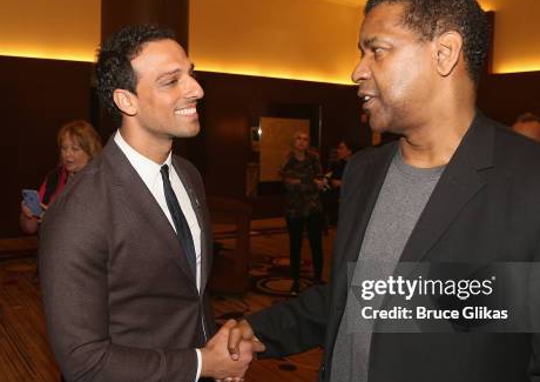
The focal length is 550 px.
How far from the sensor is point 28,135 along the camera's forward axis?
31.1 ft

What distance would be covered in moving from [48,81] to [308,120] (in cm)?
562

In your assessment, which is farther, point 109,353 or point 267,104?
point 267,104

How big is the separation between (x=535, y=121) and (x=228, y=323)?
4.09 metres

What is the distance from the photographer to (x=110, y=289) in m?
1.69

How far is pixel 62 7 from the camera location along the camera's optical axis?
32.1 ft

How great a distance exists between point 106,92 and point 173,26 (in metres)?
4.53

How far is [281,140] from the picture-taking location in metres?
12.3

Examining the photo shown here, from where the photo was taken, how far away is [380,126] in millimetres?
1519

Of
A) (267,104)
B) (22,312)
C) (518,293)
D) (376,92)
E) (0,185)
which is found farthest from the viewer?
(267,104)

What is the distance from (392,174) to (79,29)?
31.4 feet

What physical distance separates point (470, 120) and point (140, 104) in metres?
1.08

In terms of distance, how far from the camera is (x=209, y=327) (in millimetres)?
2060

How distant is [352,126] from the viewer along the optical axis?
13237 mm

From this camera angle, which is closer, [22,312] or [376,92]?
[376,92]

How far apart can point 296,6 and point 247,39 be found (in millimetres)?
1540

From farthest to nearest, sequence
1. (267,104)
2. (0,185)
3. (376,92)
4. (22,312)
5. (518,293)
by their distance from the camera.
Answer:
(267,104), (0,185), (22,312), (376,92), (518,293)

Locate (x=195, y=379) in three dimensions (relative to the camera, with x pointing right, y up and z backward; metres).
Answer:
(-0.23, -0.57, -1.66)

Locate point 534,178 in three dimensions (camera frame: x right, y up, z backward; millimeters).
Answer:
(589, 29, -1213)

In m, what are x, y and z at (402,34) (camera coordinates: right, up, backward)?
(0.34, 0.40, -1.42)

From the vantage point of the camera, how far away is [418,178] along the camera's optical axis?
1.48 metres

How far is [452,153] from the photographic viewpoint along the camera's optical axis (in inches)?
56.6
